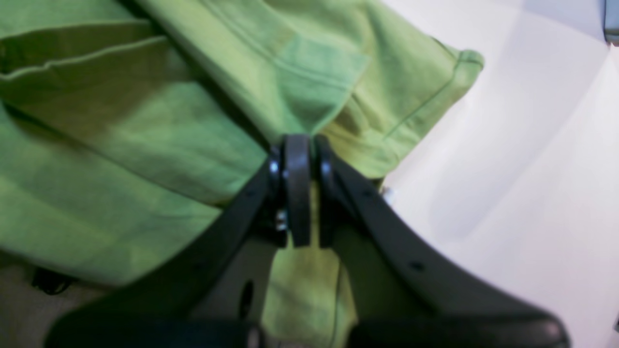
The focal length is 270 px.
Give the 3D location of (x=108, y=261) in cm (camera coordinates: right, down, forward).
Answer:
(-9.1, 3.9, 11.9)

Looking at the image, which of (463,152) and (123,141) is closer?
(123,141)

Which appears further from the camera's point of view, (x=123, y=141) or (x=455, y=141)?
(x=455, y=141)

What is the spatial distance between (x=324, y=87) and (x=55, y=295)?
0.157 m

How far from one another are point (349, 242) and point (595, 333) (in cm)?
46.4

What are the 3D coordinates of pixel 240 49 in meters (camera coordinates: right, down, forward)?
(-0.033, -0.060, 0.126)

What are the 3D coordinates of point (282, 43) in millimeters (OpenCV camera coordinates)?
(-14, -65, 132)

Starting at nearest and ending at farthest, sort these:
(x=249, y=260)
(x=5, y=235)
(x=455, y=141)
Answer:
(x=249, y=260)
(x=5, y=235)
(x=455, y=141)

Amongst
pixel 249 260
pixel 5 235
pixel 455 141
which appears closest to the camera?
pixel 249 260

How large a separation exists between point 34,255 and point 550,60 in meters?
0.358

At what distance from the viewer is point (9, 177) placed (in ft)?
0.348

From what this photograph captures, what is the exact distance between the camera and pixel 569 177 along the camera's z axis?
253 millimetres

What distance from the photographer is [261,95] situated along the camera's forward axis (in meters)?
0.127

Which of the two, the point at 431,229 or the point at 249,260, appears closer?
the point at 249,260

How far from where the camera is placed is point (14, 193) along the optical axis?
0.107 m

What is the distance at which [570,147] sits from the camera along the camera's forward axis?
0.806ft

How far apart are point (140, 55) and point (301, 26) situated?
7.7 cm

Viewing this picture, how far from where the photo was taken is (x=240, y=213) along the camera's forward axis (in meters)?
0.076

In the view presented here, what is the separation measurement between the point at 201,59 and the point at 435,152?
164mm

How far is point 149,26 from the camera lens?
0.116 metres

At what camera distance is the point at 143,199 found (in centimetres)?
12.5

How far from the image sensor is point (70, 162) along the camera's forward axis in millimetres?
114

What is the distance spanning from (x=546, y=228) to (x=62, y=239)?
14.33 inches
